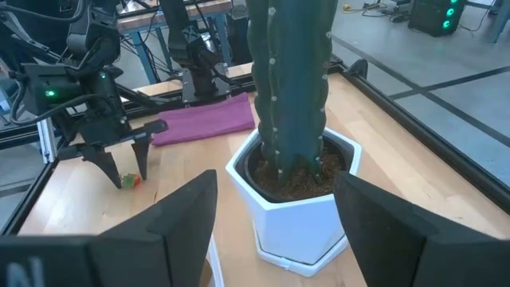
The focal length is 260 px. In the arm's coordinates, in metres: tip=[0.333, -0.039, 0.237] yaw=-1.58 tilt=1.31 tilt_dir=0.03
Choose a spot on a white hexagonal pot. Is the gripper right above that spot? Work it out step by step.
White hexagonal pot: pixel (300, 234)
Where the gripper would land: below the image
Gap right in the image: about 0.012 m
Gap up in the image: about 0.084 m
Image right, in the arm's axes = (cos(yaw), sin(yaw)) = (cos(-1.58), sin(-1.58)) = (-0.009, -1.000)
Image up, in the arm's axes = (-sin(yaw), cos(yaw)) = (1.000, -0.009)
Move = gap right * image right + gap up * image up = 0.012 * (-0.009, -1.000) + 0.084 * (1.000, -0.009) = (0.084, -0.013) m
New position = tip + move = (0.333, -0.039) + (0.084, -0.013) = (0.417, -0.052) m
Length of the move = sqrt(0.084^2 + (-0.013)^2) = 0.085 m
Lined up (within 0.02 m)? 0.085 >= 0.02, so no
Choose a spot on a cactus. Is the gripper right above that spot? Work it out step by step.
Cactus: pixel (289, 28)
Where the gripper would land: below the image
Gap right in the image: about 0.018 m
Gap up in the image: about 0.101 m
Image right, in the arm's axes = (cos(yaw), sin(yaw)) = (cos(-1.58), sin(-1.58)) = (-0.009, -1.000)
Image up, in the arm's axes = (-sin(yaw), cos(yaw)) = (1.000, -0.009)
Move = gap right * image right + gap up * image up = 0.018 * (-0.009, -1.000) + 0.101 * (1.000, -0.009) = (0.101, -0.019) m
New position = tip + move = (0.333, -0.039) + (0.101, -0.019) = (0.434, -0.058) m
Length of the move = sqrt(0.101^2 + (-0.019)^2) = 0.103 m
Lined up (within 0.02 m)? 0.103 >= 0.02, so no
